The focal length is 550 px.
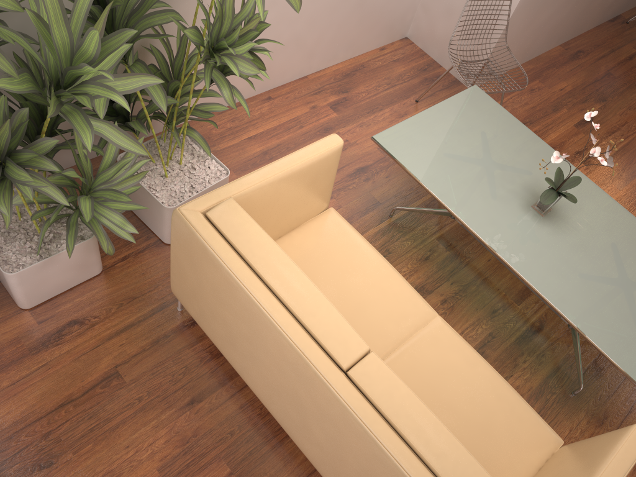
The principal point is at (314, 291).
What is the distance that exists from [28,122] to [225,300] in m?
1.07

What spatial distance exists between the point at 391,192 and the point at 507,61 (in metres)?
1.81

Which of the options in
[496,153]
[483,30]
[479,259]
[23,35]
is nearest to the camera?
[23,35]

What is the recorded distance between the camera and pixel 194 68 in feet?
7.70

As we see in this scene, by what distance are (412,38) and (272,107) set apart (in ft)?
5.09

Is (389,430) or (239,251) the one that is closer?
(389,430)

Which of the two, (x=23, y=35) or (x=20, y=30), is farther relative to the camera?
(x=20, y=30)

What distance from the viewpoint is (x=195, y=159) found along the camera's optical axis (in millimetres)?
2890

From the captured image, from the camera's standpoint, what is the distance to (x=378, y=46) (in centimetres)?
429

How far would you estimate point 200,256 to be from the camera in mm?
2094

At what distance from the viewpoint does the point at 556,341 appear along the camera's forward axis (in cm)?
315

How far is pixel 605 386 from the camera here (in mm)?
3065

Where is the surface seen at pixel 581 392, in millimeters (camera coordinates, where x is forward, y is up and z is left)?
(3004, -554, -1463)

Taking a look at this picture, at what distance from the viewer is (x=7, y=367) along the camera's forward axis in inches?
94.8

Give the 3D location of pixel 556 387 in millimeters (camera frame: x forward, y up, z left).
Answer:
(2986, -524, -1322)

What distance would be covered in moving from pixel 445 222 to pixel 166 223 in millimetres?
1721

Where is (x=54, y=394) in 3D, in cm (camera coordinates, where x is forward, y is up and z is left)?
(239, -45, 113)

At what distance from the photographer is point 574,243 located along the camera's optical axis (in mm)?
2791

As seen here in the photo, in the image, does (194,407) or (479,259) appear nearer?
(194,407)

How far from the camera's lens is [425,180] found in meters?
2.79

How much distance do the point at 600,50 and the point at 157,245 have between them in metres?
4.54

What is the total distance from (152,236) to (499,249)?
1784 mm

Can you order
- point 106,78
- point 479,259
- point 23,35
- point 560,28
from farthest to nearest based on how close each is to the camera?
1. point 560,28
2. point 479,259
3. point 23,35
4. point 106,78
